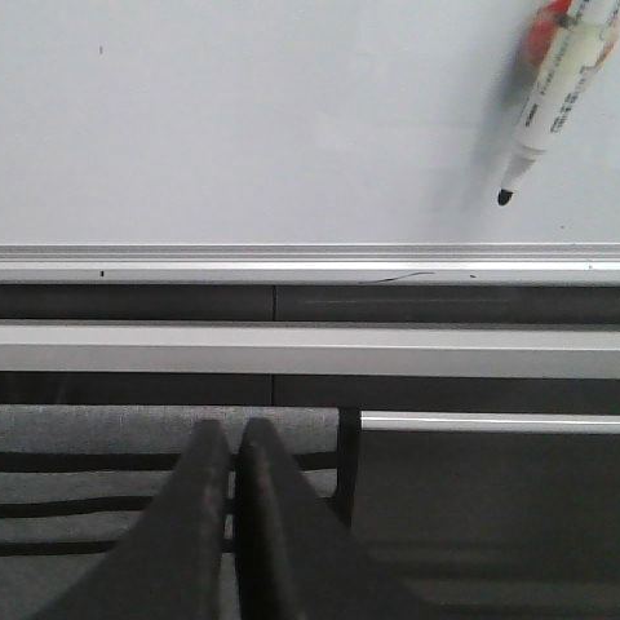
Figure out the three-component gripper-frame offset to the marker. In meters, please. Format: JSON Use signs: + is right and down and forward.
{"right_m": 0.120, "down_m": -0.075, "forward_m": 0.133}
